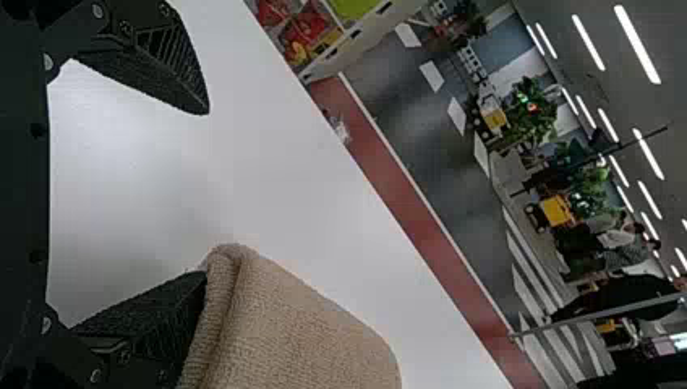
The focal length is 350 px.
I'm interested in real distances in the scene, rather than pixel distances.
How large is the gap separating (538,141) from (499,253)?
3351 millimetres

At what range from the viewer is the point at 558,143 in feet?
21.205

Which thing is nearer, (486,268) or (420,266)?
(420,266)

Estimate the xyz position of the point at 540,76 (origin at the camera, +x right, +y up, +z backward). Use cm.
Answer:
(363.4, 214.6, -643.3)

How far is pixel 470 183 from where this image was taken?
4782 millimetres

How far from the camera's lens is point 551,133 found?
648.2 cm

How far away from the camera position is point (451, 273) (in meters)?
2.838

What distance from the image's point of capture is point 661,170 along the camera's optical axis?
19.287 ft

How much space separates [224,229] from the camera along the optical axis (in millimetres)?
242

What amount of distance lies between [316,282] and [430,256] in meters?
2.486

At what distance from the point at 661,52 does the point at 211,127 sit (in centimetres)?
600.2

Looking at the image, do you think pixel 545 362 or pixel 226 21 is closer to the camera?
pixel 226 21

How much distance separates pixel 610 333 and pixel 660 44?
516.6 centimetres

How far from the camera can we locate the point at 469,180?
479.4cm

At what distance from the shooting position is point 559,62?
21.262ft

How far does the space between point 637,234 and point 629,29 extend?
3516 millimetres

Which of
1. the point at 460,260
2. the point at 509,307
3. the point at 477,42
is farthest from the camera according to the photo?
the point at 477,42

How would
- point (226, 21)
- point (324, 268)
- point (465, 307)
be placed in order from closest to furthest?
point (324, 268), point (226, 21), point (465, 307)

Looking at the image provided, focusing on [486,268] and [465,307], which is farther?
[486,268]

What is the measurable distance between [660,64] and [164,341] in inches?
247.17

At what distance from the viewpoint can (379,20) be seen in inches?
78.99

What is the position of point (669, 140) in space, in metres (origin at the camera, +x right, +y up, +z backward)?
(4.936, 0.800, -5.258)

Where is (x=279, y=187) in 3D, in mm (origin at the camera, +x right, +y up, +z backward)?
(-56, 5, -309)
